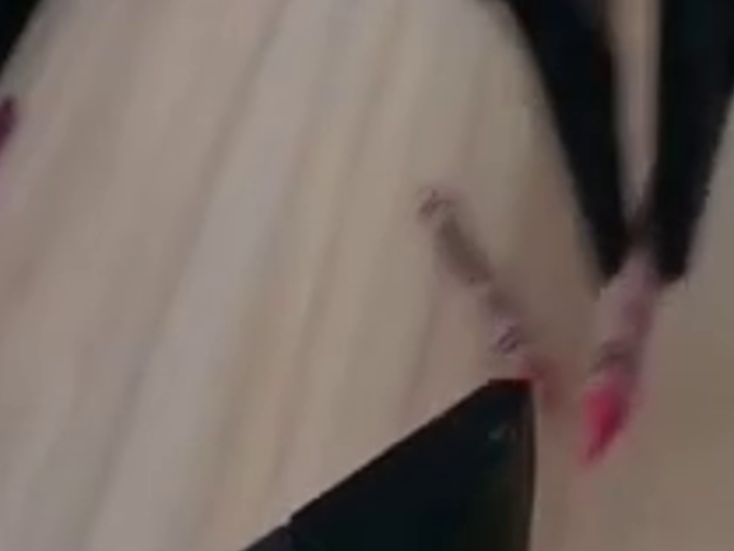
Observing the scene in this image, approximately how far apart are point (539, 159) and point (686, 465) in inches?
4.63

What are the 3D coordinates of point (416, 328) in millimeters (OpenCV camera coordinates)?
(15, 15, 329)

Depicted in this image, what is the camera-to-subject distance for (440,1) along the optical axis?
414mm

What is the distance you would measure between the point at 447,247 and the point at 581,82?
139 mm

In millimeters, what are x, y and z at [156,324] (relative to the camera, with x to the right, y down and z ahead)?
(-62, 15, 381)

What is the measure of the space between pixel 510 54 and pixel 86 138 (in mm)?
170

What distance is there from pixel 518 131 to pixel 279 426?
4.48 inches

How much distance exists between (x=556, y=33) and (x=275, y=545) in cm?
14.9

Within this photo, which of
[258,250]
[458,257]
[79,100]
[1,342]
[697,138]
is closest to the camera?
[697,138]

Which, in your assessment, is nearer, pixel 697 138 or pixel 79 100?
pixel 697 138

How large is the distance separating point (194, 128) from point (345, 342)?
13.1 centimetres

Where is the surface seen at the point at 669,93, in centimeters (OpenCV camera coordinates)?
(5.3, -3.3, 19.7)

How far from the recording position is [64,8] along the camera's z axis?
52.8 centimetres

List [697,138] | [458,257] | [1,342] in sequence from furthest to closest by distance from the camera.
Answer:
1. [1,342]
2. [458,257]
3. [697,138]

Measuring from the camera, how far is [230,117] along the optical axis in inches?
16.89

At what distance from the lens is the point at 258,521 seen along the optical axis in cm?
31.7

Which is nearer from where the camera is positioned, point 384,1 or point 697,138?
point 697,138

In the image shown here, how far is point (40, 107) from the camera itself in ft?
1.603

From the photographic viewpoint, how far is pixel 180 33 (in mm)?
477

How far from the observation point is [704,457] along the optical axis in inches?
10.36

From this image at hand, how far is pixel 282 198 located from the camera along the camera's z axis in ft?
1.278

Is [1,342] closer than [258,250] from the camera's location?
No

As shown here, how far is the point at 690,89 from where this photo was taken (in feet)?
0.640
